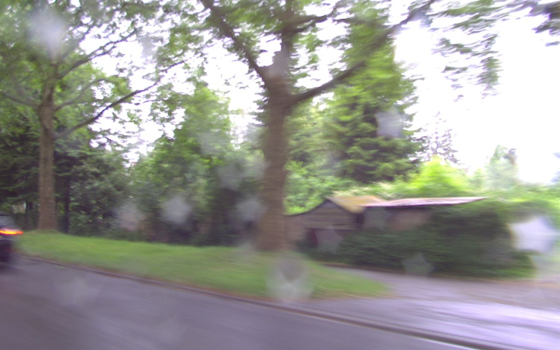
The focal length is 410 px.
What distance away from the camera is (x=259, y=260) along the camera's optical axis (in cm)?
975

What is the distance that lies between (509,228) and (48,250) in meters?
14.1

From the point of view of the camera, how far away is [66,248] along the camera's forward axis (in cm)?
1259

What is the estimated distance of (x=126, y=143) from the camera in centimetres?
2500

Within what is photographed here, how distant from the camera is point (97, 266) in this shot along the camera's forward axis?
9503 millimetres

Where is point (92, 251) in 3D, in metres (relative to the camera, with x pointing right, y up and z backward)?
(-5.59, -2.20, -11.74)

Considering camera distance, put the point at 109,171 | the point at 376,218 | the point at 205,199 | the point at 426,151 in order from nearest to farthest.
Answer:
the point at 376,218 → the point at 205,199 → the point at 109,171 → the point at 426,151

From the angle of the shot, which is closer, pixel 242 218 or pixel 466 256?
pixel 466 256

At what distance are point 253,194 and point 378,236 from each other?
6671mm

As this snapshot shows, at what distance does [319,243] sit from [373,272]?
117 inches

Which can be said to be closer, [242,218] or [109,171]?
[242,218]

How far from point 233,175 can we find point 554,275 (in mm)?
12466

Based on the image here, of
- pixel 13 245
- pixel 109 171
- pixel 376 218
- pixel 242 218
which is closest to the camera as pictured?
pixel 13 245

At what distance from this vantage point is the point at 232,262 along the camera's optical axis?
9468 mm

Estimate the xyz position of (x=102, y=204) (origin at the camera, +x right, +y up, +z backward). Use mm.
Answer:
(-12516, -1959, -28024)

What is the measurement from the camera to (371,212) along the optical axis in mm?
16122

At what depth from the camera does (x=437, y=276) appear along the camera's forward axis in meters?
12.7

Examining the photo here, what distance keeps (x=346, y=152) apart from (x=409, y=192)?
40.0 ft

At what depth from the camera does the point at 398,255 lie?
13.6 meters

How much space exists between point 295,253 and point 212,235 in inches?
382

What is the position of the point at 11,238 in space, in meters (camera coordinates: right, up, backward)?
(-6.01, -1.37, -8.72)

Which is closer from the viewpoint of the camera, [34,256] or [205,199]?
[34,256]

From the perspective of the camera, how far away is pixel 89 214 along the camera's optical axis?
30.5 meters
